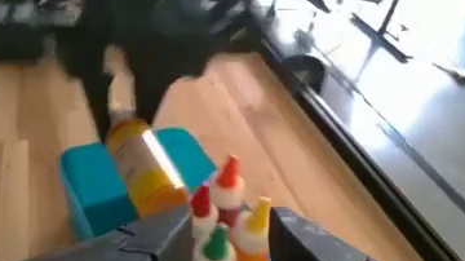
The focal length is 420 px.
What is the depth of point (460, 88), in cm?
270.2
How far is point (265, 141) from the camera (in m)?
0.520
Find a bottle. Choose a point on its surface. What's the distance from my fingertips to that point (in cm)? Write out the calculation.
Where the fingertips would meet: at (236, 220), depth: about 10.9 cm
Bottle: at (158, 190), depth: about 25.8 cm
Ahead = object depth - fingertip depth = 25.8 - 10.9 = 14.9 cm
Right of the fingertips: about -3.4 cm
Down from the fingertips: about 0.7 cm
Straight-line distance = sqrt(ahead^2 + right^2 + down^2) = sqrt(14.9^2 + (-3.4)^2 + 0.7^2) = 15.3 cm
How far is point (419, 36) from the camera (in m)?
3.276
